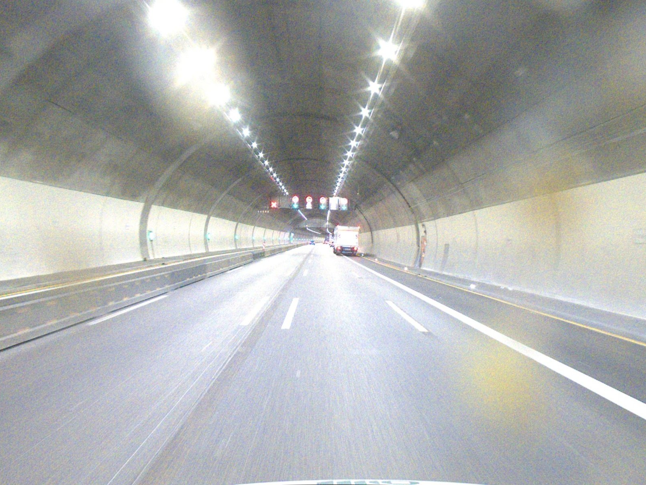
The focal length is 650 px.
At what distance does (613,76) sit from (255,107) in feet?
73.6

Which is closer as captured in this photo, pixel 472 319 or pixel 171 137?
pixel 472 319

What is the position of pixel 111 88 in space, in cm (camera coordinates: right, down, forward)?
(-702, -485, 2168)

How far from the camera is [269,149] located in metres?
47.8

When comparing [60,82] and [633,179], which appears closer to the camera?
[633,179]

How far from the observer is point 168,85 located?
2468 centimetres

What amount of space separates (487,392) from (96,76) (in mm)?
17176

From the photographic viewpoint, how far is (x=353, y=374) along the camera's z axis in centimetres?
760

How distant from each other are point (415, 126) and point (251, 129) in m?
13.5

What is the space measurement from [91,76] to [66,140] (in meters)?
3.07

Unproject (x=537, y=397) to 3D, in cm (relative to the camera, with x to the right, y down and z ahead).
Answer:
(217, 150, 658)

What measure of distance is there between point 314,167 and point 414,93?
38.9 m

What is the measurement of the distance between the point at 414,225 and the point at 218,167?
1479 cm

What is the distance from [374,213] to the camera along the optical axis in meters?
72.6

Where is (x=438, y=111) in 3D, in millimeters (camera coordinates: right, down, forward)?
(4309, -4680, 24301)

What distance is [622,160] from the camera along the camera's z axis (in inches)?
575

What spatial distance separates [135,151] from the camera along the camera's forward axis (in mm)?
28779

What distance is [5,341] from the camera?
889 centimetres

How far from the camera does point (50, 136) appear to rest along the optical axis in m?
21.0

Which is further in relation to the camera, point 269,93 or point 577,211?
point 269,93

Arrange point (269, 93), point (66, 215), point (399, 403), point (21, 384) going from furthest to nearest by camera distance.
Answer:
point (269, 93) → point (66, 215) → point (21, 384) → point (399, 403)

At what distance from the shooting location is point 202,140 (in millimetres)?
35587

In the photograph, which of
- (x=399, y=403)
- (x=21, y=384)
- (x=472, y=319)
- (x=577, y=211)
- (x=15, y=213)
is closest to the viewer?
(x=399, y=403)
